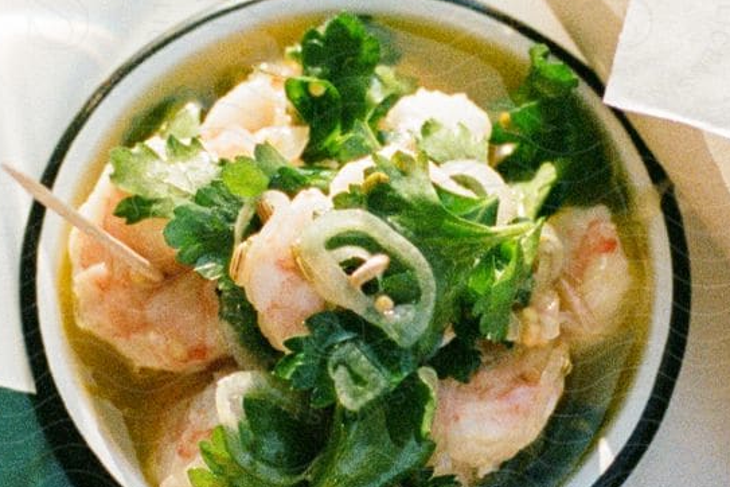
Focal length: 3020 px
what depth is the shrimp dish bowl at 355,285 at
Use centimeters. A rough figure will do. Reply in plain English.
In this image, the depth of the shrimp dish bowl at 355,285 is roughly 51 cm.
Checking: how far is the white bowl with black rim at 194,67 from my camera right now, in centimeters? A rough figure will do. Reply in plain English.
By my estimate, the white bowl with black rim at 194,67 is 56 cm from the camera.
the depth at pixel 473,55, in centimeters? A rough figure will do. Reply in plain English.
From the lens, pixel 473,55 is about 57 cm away.
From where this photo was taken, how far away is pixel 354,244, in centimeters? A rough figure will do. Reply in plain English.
Looking through the camera, pixel 354,244 is about 51 cm away.
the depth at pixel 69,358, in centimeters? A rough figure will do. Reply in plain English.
From where the picture was taken, pixel 69,358 is about 53 cm away.
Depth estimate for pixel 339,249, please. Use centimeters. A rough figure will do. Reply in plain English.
Relative to the camera, pixel 339,249 sits at a depth of 51 cm.
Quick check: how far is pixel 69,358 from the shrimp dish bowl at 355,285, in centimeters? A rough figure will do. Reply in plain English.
The distance from pixel 69,358 to the shrimp dish bowl at 355,285 is 6 cm.
